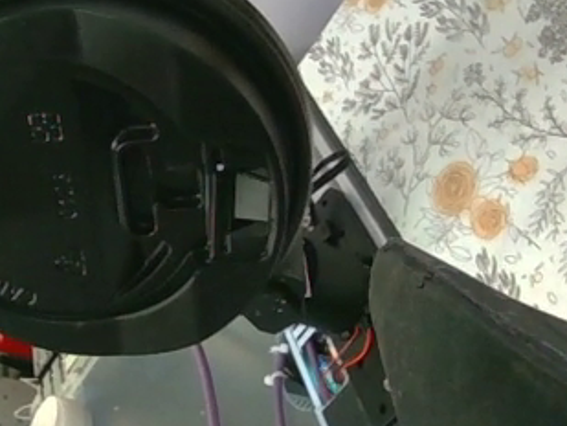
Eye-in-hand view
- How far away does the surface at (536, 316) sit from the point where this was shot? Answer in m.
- About 0.110 metres
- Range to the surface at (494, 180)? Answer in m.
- About 0.562 metres
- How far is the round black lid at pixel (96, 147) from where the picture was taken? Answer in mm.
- About 143 millimetres
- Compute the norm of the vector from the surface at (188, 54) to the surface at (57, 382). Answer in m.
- About 0.987 metres
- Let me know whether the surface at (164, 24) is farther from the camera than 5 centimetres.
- Yes
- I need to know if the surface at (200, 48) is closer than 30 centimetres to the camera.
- Yes
